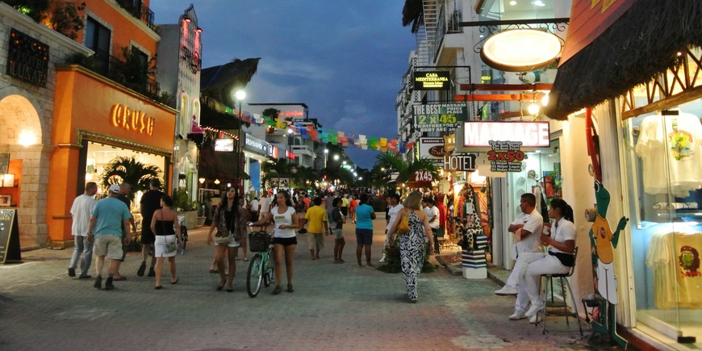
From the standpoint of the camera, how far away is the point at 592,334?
16.3ft

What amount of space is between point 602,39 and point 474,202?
6968mm

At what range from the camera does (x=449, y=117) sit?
50.4ft

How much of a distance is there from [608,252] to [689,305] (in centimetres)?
83

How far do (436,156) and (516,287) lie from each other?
1038 centimetres

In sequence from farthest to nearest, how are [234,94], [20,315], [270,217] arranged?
[234,94], [270,217], [20,315]

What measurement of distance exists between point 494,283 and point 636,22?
5.98 metres

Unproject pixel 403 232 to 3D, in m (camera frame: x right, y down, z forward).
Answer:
(0.90, 0.97, 7.44)

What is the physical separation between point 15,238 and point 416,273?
907 cm

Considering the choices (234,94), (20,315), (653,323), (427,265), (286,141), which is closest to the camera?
(653,323)

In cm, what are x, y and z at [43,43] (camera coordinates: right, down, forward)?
(-888, -380, 1266)

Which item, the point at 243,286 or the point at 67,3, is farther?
the point at 67,3

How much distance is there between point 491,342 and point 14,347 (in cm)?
519

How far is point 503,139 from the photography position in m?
7.81

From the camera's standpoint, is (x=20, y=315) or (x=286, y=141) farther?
(x=286, y=141)

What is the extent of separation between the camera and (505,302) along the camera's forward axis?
7.10 meters

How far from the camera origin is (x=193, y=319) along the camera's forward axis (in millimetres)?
5828

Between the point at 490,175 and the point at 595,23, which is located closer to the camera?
the point at 595,23

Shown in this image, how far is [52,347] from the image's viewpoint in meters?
4.68

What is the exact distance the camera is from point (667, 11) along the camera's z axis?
3.44 meters

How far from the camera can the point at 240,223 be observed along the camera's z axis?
805 cm

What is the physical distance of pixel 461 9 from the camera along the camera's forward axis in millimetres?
18234

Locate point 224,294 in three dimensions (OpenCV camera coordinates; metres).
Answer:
(-2.15, 2.02, 7.48)
